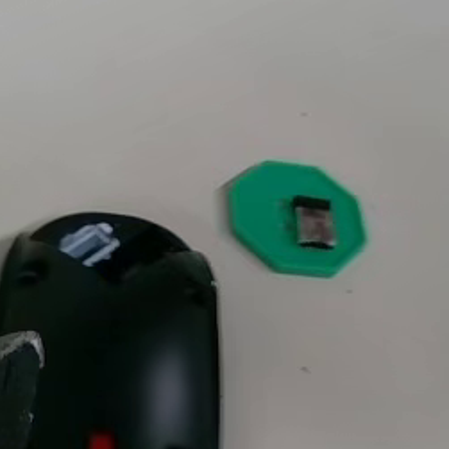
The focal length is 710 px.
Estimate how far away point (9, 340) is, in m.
0.097
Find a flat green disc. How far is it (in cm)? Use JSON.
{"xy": [263, 211], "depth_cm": 23.4}
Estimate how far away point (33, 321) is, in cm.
17.1
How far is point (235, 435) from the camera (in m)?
0.192
